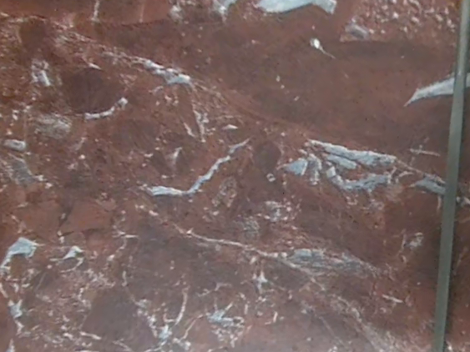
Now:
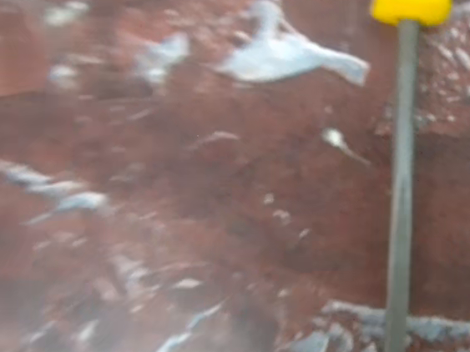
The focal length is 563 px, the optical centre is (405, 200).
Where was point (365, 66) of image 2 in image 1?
[334, 2]
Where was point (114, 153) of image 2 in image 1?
[198, 52]
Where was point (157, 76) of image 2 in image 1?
[223, 10]
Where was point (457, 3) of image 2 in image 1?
out of view
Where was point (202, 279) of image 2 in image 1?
[239, 124]
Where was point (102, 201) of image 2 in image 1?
[189, 79]
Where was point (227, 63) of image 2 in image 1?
[260, 2]
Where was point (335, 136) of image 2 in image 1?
[316, 42]
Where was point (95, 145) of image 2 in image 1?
[188, 48]
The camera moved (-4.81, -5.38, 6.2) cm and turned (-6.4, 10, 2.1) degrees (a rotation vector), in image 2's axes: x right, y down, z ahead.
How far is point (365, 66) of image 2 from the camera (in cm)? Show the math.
Match in image 1: (334, 2)
Lens distortion: small, but non-square pixels can throw off triangulation
Depth ≈ 10.3 cm
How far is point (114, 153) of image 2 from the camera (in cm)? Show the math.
Match in image 1: (198, 52)
Lens distortion: small, but non-square pixels can throw off triangulation
Depth ≈ 10.3 cm
